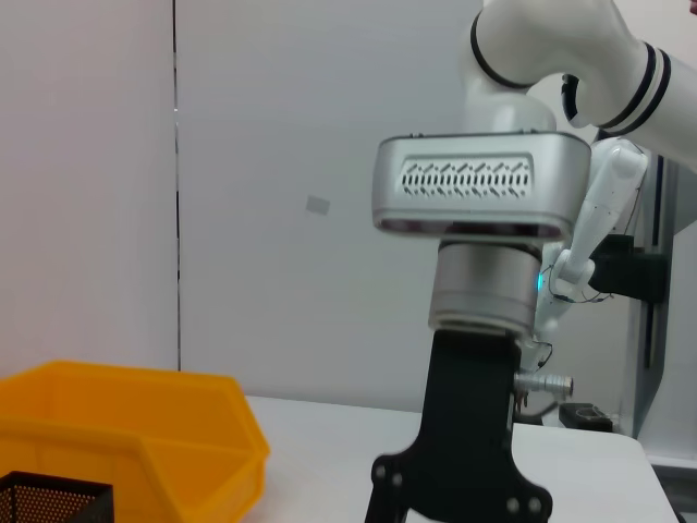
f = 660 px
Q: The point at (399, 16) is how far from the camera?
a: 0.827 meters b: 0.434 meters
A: a: 0.827 meters
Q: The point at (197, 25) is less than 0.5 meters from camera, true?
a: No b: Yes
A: a: No
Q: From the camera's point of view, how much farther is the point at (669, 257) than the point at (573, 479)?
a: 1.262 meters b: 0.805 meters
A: a: 1.262 meters
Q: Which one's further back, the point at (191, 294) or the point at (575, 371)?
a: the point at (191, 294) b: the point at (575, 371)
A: b: the point at (575, 371)
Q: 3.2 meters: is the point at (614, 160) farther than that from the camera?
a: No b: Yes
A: a: No
